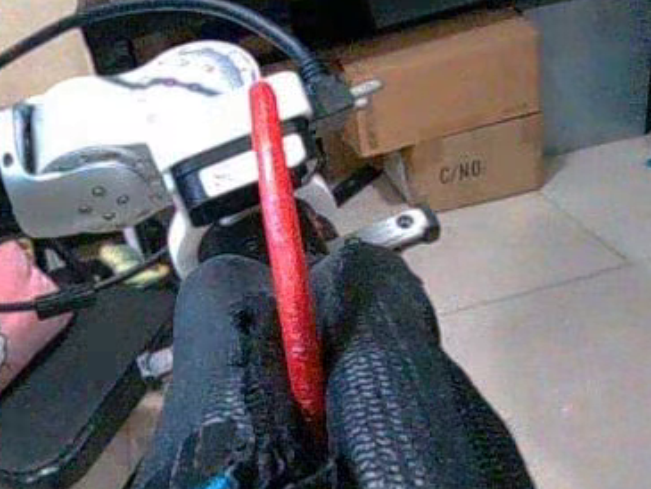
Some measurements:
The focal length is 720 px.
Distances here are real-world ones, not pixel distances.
Operator: Length of the straight line joining point <156, 459> and point <366, 354>?
Robot: 2.2 centimetres.
Operator: I want to know how far point <22, 466> is from the camera.
[1] 146.3 centimetres
[2] 85.0 centimetres
Robot: [2]
Operator: What distance separates point <157, 138> from the camera?
[1] 7.2 centimetres
[2] 17.3 centimetres
[3] 11.2 centimetres
[4] 26.8 centimetres
Robot: [4]
Operator: What's the z-distance of point <318, 113> from the camera?
[1] 6.4 centimetres
[2] 26.5 centimetres
[3] 13.0 centimetres
Robot: [2]
Operator: which one is more distant point <8, 216> or point <156, 459>
[1] point <8, 216>
[2] point <156, 459>
Robot: [1]
Operator: How much more depth does point <18, 464> have than point <366, 354>?
[1] 121.4 centimetres
[2] 78.3 centimetres
Robot: [2]
Operator: If I drew a straight line from point <8, 216> to point <18, 464>, how long would it be?
[1] 67.4 centimetres
[2] 135.9 centimetres
Robot: [1]
